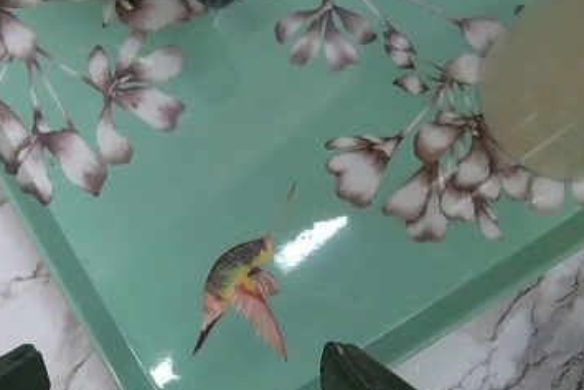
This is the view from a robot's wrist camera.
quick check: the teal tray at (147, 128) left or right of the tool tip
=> left
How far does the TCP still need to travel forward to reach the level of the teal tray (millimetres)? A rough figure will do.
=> about 154 mm
